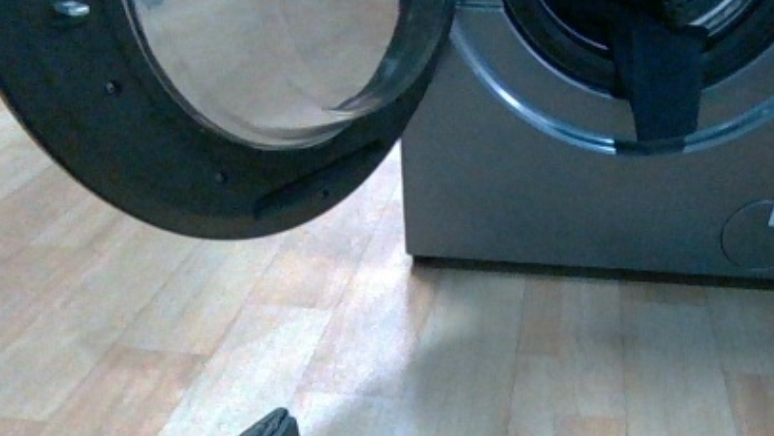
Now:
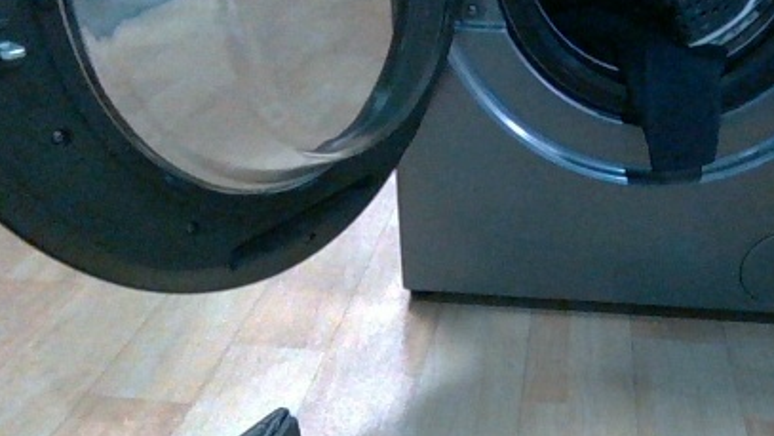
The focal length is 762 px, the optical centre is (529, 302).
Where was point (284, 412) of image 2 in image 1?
on the gripper
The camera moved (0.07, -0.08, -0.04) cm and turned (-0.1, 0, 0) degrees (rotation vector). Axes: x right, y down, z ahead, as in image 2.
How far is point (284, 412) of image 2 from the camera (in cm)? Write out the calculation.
In image 1: it moves with the camera, so can't triangulate
Depth by eye: about 9.8 cm
